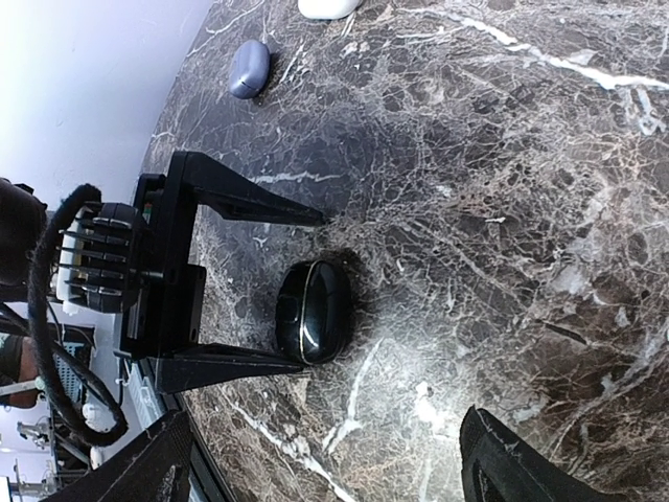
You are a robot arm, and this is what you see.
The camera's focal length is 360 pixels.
Question: Tell me by how much the purple case at (x=249, y=68) is farther from the camera than the spot at pixel (x=368, y=380).
Answer: Around 116 mm.

Question: Tell me by how much the spot at pixel (x=245, y=187) is farther from the camera than the spot at pixel (x=521, y=404).
Answer: Around 69 mm.

Question: Tell me by how much the spot at pixel (x=183, y=192) is farther from the camera than the spot at pixel (x=569, y=165).
Answer: Around 60 mm.

Question: Tell me by how much the spot at pixel (x=406, y=289) is farther from the camera than the spot at pixel (x=568, y=270).
Answer: Around 51 mm.

Question: Q: distance between the spot at pixel (x=568, y=270) and the purple case at (x=249, y=68)?
Answer: Around 284 mm.

